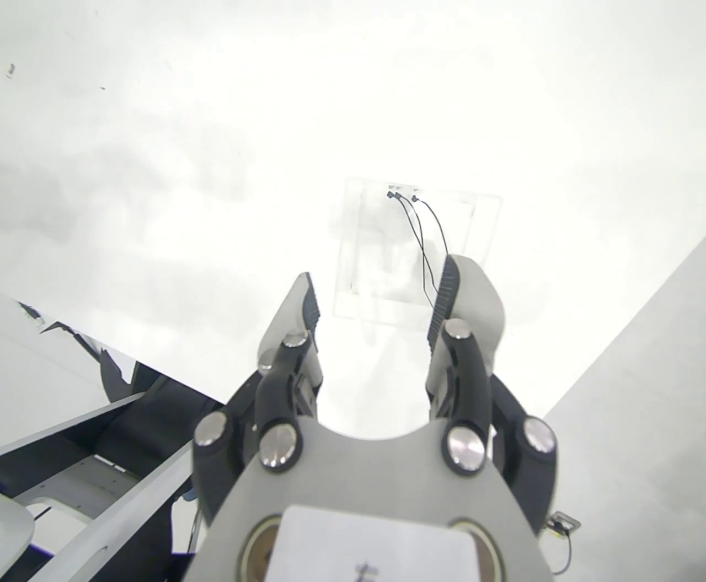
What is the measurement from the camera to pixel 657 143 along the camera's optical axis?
15.9cm

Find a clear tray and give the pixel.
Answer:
(487,221)

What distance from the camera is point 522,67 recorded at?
15.7cm

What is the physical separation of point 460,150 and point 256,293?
201mm

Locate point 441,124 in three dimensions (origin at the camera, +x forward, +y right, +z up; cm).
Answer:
(17.0, 4.7, 10.3)

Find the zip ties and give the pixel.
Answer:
[418, 236]

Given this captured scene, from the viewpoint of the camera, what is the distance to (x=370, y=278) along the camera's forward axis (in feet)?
0.666

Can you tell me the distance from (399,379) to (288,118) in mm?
231

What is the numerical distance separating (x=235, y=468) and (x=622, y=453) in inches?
57.47

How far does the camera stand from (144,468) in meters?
0.563

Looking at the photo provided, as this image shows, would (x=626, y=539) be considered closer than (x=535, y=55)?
No

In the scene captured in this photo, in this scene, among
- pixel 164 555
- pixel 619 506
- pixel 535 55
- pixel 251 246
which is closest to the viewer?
pixel 535 55

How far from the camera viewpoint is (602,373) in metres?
0.869

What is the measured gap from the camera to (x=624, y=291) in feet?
0.597

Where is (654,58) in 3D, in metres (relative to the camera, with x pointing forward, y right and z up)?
(0.148, 0.171, 0.131)

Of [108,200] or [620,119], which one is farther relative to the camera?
[108,200]

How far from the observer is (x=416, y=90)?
0.167 m

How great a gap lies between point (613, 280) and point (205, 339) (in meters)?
0.348

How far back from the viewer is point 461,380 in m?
0.070
